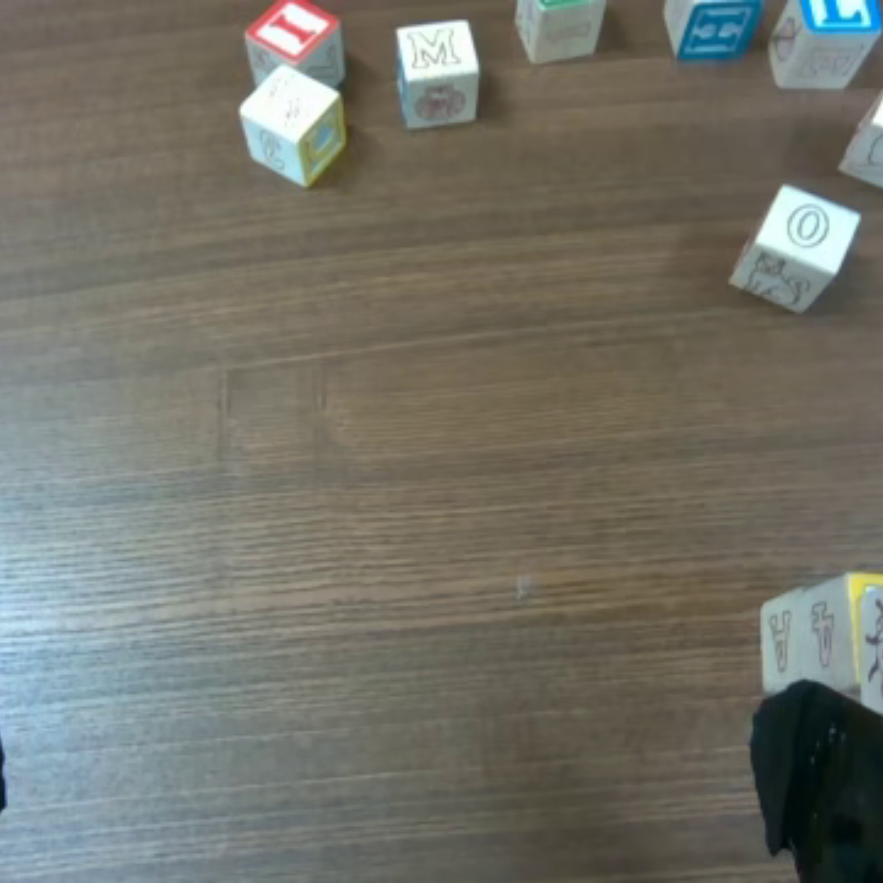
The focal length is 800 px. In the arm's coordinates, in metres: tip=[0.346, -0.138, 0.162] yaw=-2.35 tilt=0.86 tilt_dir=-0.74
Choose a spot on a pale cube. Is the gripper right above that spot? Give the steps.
Pale cube: at (791, 261)
Going straight down, the gripper lands at: (405, 762)
Error right in the picture ≈ 0.140 m
Error up in the picture ≈ 0.169 m
Picture right, in the arm's axes = (cos(yaw), sin(yaw)) = (cos(-2.35), sin(-2.35)) = (-0.703, -0.711)
Picture up, in the arm's axes = (-sin(yaw), cos(yaw)) = (0.711, -0.703)
Move = error right × picture right + error up × picture up = 0.140 × (-0.703, -0.711) + 0.169 × (0.711, -0.703) = (0.022, -0.218) m
Target = tip + move = (0.346, -0.138) + (0.022, -0.218) = (0.368, -0.356) m
Distance to move = √(0.022² + (-0.218)²) = 0.219 m
Lined up (within 0.02 m)? 0.219 ≥ 0.02, so no
